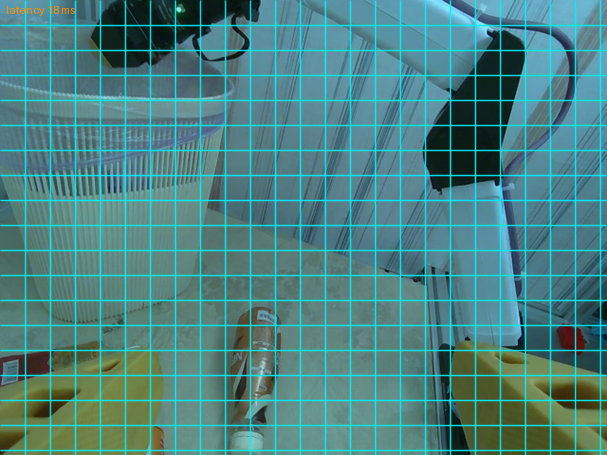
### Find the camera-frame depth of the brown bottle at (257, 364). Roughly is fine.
Approximately 17 in.

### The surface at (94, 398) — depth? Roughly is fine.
Approximately 3 in.

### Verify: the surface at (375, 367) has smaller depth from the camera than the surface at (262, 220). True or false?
True.

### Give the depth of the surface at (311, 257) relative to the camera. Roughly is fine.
Approximately 27 in.

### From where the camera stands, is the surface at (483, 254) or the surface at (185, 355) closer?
The surface at (483, 254).

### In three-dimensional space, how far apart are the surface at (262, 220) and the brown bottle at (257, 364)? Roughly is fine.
Approximately 17 in.

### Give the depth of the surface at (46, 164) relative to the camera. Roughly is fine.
Approximately 12 in.

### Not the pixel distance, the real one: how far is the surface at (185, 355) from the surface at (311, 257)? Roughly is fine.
Approximately 12 in.

